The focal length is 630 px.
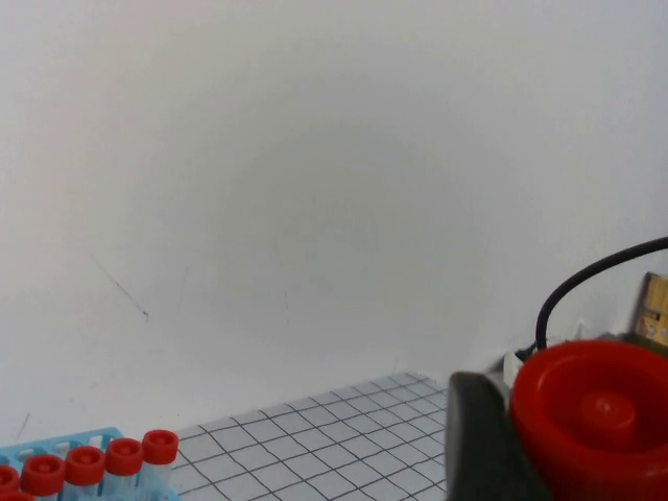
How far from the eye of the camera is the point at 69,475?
1.495 feet

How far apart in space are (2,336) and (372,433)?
464mm

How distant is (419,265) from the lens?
934 millimetres

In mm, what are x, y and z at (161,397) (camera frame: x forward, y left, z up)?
(707, 194, -156)

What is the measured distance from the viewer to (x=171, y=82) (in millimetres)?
584

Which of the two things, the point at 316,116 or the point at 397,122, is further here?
the point at 397,122

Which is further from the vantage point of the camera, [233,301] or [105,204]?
[233,301]

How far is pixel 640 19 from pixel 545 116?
0.937 feet

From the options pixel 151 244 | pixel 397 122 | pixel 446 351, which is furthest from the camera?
pixel 446 351

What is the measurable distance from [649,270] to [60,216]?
1221 millimetres

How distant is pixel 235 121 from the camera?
2.111ft

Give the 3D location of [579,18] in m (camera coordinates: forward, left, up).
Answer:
(0.980, -0.372, 0.366)

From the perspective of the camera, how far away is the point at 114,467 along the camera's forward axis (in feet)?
1.570

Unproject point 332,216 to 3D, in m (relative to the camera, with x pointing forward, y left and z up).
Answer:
(0.783, 0.005, 0.050)

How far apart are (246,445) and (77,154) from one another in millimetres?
376

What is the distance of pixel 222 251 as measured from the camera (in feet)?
2.271

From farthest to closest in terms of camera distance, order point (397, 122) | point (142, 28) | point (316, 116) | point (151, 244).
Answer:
1. point (397, 122)
2. point (316, 116)
3. point (151, 244)
4. point (142, 28)

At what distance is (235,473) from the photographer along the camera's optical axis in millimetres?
674

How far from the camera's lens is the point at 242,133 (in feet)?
2.145

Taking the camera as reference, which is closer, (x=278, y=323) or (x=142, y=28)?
(x=142, y=28)

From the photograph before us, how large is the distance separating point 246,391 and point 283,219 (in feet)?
0.743

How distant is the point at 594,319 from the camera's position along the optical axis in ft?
4.199

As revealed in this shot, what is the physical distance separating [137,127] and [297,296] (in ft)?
1.003
